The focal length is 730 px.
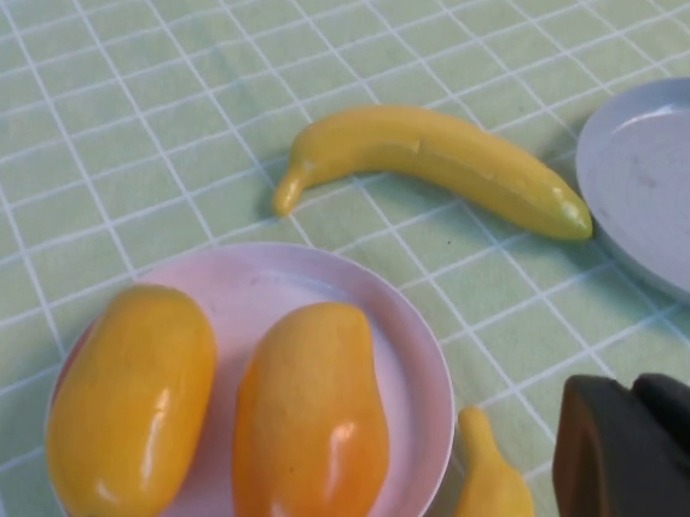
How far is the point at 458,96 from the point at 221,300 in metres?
0.229

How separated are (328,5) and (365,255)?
0.249m

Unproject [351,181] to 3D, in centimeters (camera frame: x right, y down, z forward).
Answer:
(0.4, -4.7, 44.9)

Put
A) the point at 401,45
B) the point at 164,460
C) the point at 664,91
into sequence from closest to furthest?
the point at 164,460 → the point at 664,91 → the point at 401,45

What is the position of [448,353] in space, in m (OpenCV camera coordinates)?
(0.053, 0.049, 0.374)

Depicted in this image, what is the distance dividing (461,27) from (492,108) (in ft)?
0.307

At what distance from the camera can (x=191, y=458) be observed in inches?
11.85

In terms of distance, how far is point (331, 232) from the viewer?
1.390 feet

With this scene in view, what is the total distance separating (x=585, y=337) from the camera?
38.1 cm

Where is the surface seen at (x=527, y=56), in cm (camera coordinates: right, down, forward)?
(13.1, -14.6, 53.3)

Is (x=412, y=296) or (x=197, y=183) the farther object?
(x=197, y=183)

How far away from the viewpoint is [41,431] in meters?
0.343

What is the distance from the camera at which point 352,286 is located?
39.2cm

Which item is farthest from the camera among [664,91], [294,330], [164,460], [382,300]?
[664,91]

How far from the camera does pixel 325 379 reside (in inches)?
11.55

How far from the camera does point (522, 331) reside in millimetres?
383

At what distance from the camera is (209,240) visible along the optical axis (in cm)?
41.8

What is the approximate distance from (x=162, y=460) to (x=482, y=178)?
23.1 cm

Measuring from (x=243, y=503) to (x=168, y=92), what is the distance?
0.312 m

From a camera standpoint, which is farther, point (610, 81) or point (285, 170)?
point (610, 81)

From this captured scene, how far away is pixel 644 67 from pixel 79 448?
45.0cm

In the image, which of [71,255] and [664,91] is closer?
[71,255]

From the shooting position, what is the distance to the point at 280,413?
28.2 centimetres
